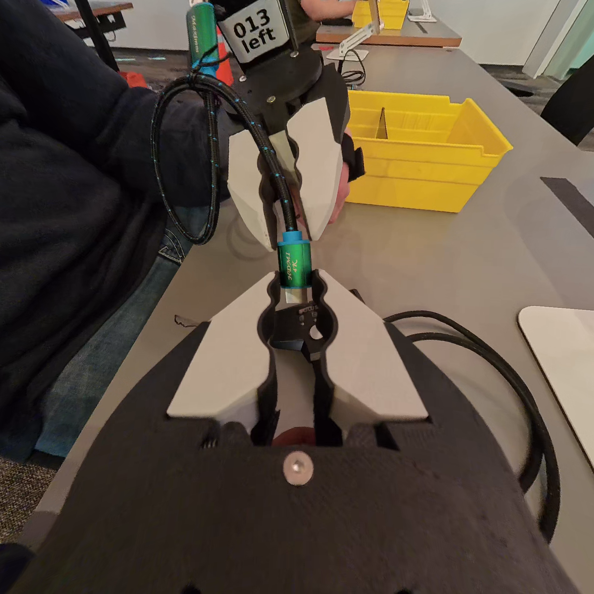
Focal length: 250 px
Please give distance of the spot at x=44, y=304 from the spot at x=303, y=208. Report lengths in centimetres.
About 26.9 cm.

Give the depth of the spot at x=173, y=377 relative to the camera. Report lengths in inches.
The depth is 2.8 in.

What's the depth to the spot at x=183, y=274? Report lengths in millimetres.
Roughly 315 mm.

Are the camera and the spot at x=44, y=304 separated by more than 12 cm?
yes

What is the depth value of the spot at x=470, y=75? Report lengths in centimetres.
The camera is 94.2 cm from the spot at x=470, y=75.

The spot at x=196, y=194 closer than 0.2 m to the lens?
no

